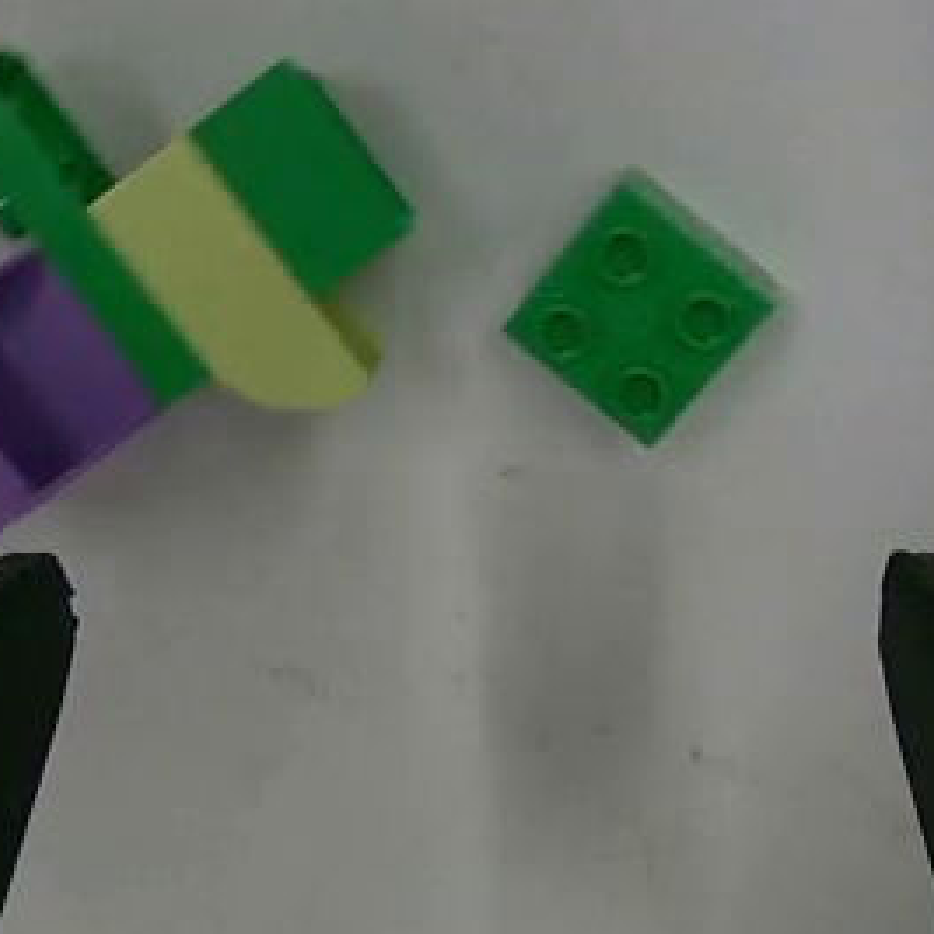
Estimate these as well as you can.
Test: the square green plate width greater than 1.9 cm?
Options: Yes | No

Yes

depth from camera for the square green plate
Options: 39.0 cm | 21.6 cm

21.6 cm

